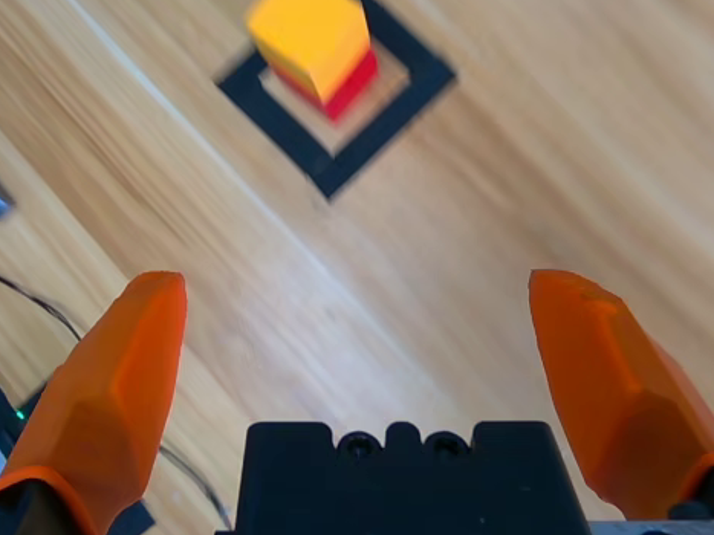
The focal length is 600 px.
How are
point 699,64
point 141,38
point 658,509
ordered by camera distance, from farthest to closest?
point 141,38
point 699,64
point 658,509

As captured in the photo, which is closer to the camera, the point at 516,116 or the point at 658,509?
the point at 658,509

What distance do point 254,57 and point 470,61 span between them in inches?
4.92

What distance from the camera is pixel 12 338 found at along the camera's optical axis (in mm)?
362

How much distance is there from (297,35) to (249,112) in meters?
0.088

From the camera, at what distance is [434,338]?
33.3cm

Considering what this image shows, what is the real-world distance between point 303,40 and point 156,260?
6.32 inches

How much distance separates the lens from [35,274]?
0.362 meters

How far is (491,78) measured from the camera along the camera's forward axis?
1.094 feet

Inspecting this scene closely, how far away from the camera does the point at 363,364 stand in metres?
0.337

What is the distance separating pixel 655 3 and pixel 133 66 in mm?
300

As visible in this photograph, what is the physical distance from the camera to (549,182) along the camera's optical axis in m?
0.328

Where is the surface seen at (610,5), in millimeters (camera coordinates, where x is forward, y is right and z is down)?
(327, 138, -143)

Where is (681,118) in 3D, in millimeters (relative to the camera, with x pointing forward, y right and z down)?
(321, 172, -79)

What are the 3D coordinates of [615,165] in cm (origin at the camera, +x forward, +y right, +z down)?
(32.5, 13.9, -5.5)

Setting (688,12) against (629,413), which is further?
(688,12)

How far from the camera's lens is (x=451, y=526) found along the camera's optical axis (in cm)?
7.2

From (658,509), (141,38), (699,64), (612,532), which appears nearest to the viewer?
(612,532)

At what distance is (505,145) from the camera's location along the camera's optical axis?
33.2 centimetres

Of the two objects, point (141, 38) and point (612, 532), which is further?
point (141, 38)

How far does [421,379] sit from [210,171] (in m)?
0.171

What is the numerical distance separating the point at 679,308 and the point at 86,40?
37.7cm

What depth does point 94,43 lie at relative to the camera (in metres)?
0.362
